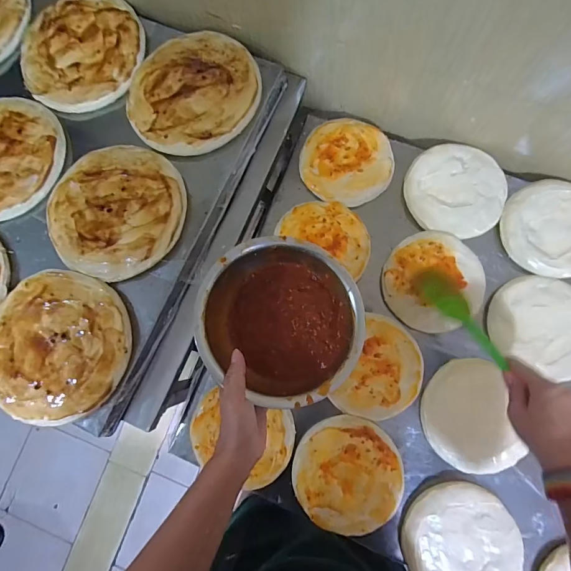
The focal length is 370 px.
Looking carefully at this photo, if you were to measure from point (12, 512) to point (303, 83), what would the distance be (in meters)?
1.617

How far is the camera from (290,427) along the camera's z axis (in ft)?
1.734

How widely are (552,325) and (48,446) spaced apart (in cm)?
150.1

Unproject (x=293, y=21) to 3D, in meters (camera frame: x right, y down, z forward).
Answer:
(0.011, -0.368, 0.513)

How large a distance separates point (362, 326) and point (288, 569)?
33.3 cm

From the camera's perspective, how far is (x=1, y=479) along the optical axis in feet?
4.233

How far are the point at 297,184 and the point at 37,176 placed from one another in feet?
1.305

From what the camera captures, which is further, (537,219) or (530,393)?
(537,219)

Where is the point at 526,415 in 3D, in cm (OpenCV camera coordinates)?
(26.0, 14.0, 39.6)

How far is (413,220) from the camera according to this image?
596 millimetres

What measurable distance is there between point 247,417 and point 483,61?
0.500 meters

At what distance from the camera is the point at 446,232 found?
565 mm

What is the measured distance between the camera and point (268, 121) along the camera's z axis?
585 mm

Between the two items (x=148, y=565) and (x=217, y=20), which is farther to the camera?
(x=217, y=20)

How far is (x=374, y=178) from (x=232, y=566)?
0.593 m

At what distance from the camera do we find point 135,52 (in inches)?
22.92

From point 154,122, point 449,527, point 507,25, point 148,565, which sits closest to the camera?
point 148,565

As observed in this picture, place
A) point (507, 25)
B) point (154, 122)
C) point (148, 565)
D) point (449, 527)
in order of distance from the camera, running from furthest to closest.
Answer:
point (154, 122) > point (449, 527) > point (507, 25) > point (148, 565)

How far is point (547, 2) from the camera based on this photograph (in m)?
0.366

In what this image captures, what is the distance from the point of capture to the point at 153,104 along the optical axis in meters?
0.553

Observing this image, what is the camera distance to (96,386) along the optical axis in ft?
1.574

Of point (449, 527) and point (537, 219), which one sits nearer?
point (449, 527)

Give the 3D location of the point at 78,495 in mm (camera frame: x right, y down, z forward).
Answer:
(-691, 702, 1229)
